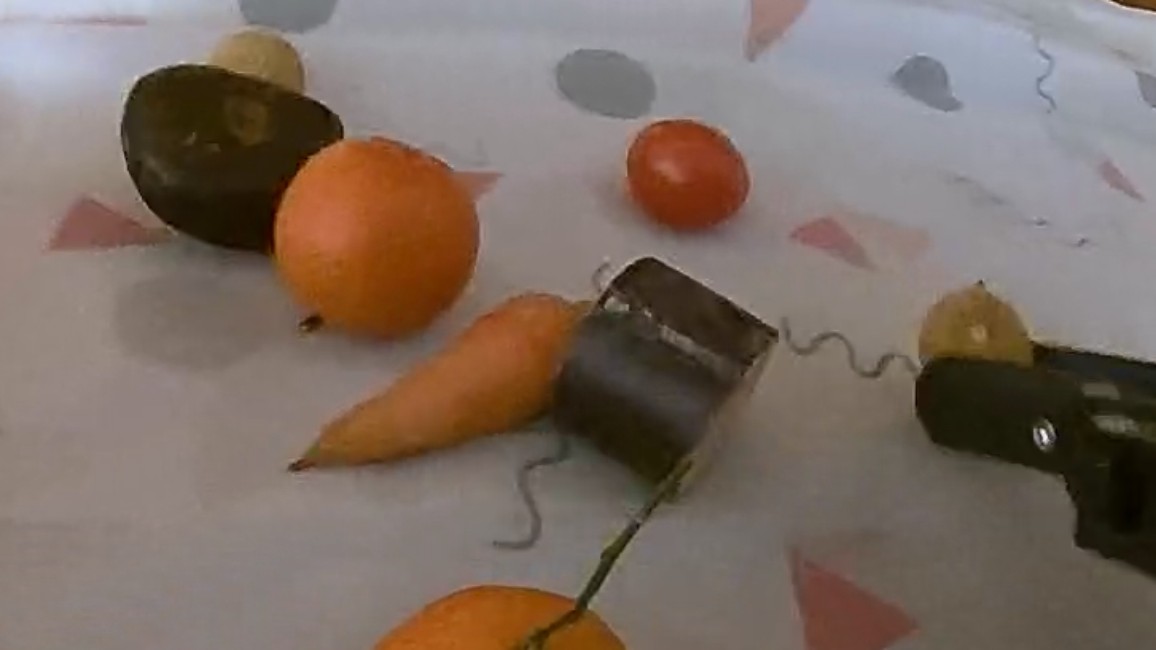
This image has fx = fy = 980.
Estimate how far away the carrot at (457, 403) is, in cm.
17.6
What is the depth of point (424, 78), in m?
0.267
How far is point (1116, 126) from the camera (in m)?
0.344
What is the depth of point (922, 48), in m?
0.324
